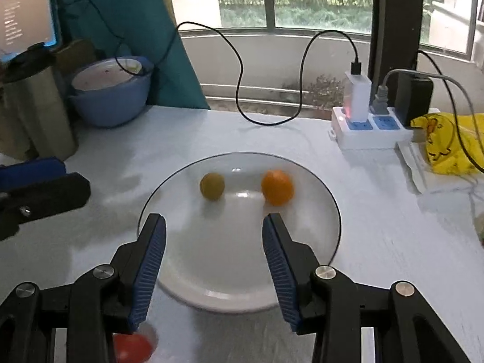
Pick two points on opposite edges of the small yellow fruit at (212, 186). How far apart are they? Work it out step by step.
Real size ≈ 2.9 cm
Endpoints: (212, 172), (212, 200)
Apparent size = 200 - 172 = 28 px
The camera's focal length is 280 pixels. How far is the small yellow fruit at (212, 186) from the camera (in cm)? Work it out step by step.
Distance from the camera = focal length * real size / apparent size = 280 * 2.9 / 28 = 29.0 cm
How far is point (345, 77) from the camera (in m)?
0.331
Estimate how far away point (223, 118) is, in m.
0.423
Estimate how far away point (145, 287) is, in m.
0.081
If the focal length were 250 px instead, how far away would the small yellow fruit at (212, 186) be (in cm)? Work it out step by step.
Distance from the camera = focal length * real size / apparent size = 250 * 2.9 / 28 = 25.9 cm
